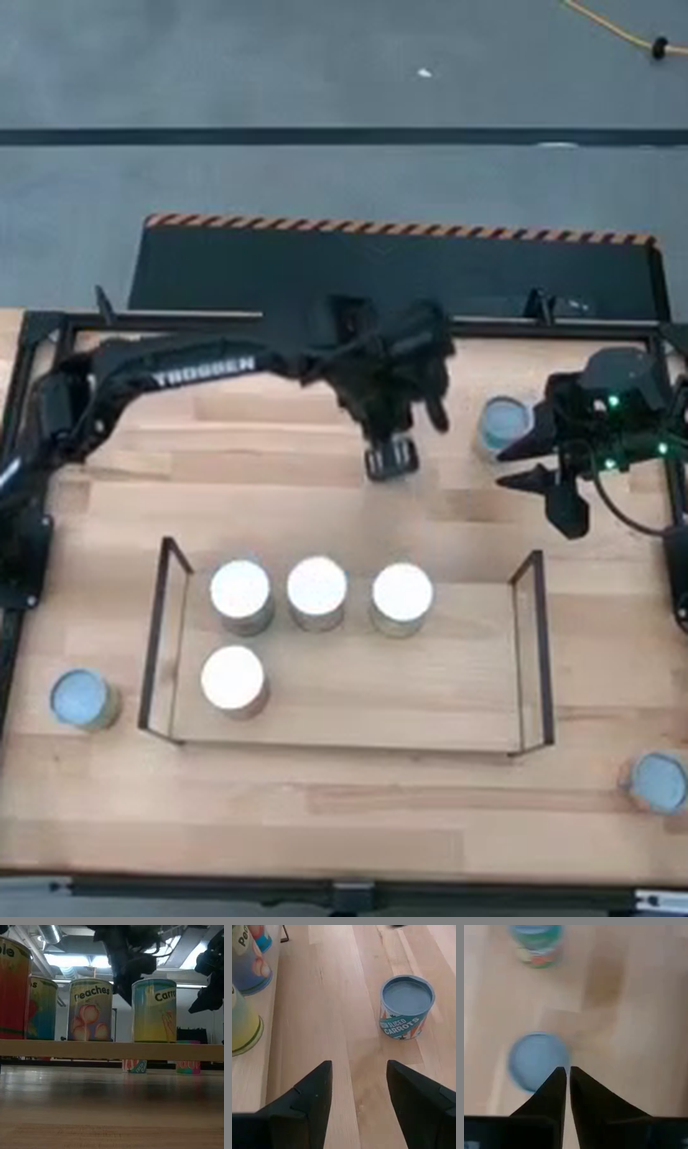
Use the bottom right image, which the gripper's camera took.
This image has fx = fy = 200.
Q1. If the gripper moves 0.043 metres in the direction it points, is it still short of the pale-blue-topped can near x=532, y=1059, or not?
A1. yes

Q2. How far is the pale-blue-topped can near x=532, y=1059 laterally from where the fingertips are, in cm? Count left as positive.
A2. 2.6

